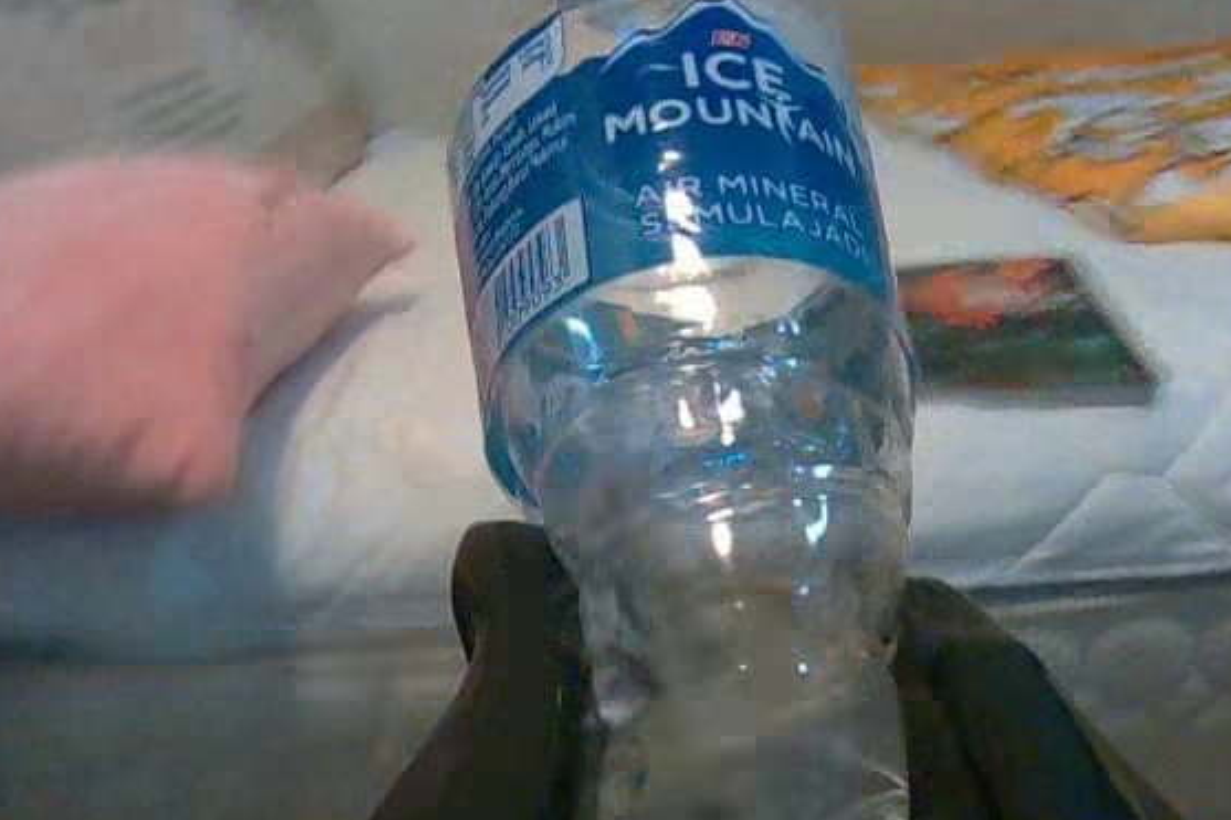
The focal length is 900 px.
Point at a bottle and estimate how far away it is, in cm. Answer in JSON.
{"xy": [690, 352], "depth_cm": 9.0}
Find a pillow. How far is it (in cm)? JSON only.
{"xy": [127, 297], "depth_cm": 46.9}
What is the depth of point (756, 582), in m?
0.080
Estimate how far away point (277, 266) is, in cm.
58.4
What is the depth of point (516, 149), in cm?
10.1
